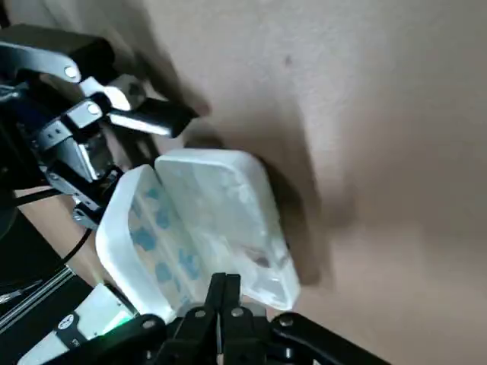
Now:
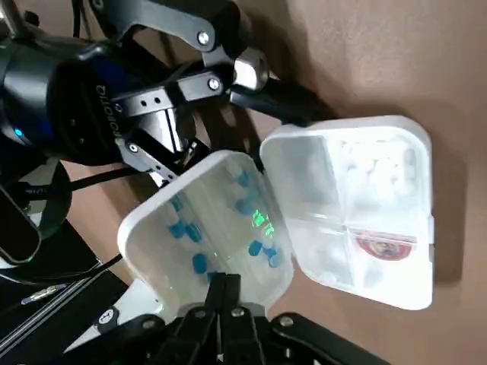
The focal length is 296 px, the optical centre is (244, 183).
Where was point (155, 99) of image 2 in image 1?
[56, 130]
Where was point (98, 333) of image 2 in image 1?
[58, 339]
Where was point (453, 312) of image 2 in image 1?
[322, 309]
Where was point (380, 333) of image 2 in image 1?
hidden
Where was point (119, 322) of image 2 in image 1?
[80, 327]
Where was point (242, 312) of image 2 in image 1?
on the gripper
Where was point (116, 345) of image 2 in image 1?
on the gripper
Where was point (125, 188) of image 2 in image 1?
hidden
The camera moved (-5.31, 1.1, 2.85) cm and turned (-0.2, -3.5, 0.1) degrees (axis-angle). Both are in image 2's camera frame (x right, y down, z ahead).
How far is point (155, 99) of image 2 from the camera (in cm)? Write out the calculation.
Same point in image 1: (56, 130)
Lens distortion: small
With the camera's turn undone = (56, 130) rotated by (0.2, 3.5, -0.1) degrees = (80, 131)
Parallax in x = 80 − 155 = -75 px
Pixels from centre = 80 − 244 = -164 px
Depth = (focal length × move right − pixels from centre × move ahead) / parallax = (296 × (-5.31) − (-164) × 2.85) / (-75) = (-1571.76 − (-467.4)) / (-75) = -1104.36 / (-75) = 14.7 cm
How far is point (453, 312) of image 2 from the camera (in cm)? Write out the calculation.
Same point in image 1: (322, 309)
Lens distortion: small
With the camera's turn undone = (322, 309) rotated by (0.2, 3.5, -0.1) degrees = (342, 310)
Parallax in x = 342 − 453 = -111 px
Pixels from centre = 342 − 244 = 98 px
Depth = (focal length × move right − pixels from centre × move ahead) / parallax = (296 × (-5.31) − 98 × 2.85) / (-111) = (-1571.76 − 279.3) / (-111) = -1851.06 / (-111) = 16.7 cm
